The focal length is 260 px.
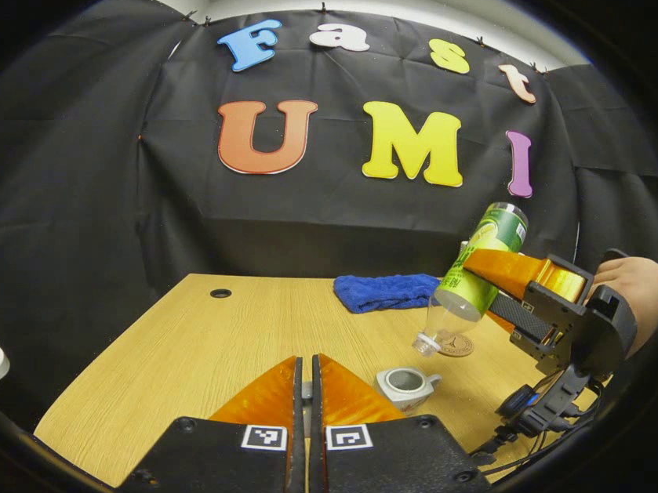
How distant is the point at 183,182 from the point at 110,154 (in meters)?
0.276

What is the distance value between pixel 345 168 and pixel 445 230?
0.380 m

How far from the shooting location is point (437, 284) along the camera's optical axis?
629mm

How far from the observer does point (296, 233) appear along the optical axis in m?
0.711

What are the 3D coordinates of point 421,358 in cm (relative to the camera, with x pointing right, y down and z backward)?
(15.5, 20.3, -35.1)

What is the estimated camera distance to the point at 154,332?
0.345 m

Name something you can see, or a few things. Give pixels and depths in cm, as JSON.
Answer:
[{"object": "open teapot", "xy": [405, 386], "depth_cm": 22.3}, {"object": "table", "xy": [180, 346], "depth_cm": 32.3}, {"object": "coaster", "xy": [456, 346], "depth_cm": 37.1}]

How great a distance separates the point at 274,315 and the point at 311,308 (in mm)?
89

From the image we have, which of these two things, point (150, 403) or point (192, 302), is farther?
point (192, 302)

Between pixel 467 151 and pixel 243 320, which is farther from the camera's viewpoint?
pixel 467 151

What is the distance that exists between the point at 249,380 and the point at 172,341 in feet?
0.550

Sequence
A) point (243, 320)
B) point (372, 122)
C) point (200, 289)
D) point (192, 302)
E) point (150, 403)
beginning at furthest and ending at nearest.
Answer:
point (372, 122)
point (200, 289)
point (192, 302)
point (243, 320)
point (150, 403)

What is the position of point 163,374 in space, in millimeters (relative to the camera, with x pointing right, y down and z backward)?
(-223, 198, -245)

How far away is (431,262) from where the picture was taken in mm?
763

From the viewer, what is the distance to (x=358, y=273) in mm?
751

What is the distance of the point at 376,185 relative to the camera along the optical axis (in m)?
0.719

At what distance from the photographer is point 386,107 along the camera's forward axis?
2.256 ft

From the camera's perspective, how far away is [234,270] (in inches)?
28.21
